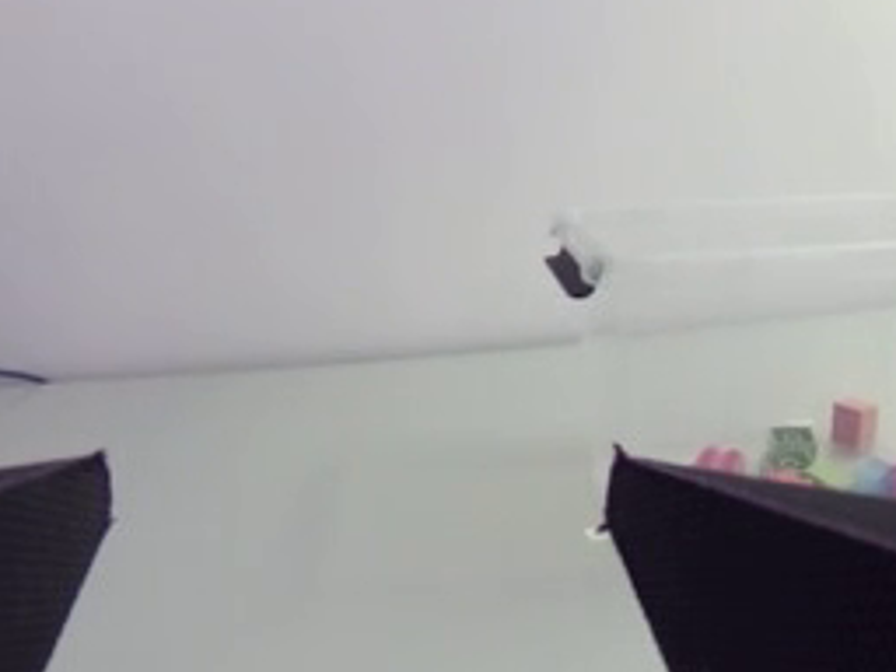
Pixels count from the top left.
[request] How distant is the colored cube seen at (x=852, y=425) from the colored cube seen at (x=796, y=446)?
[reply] 35 millimetres
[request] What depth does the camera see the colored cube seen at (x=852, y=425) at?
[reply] 357 millimetres
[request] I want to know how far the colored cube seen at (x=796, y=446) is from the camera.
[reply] 365 millimetres
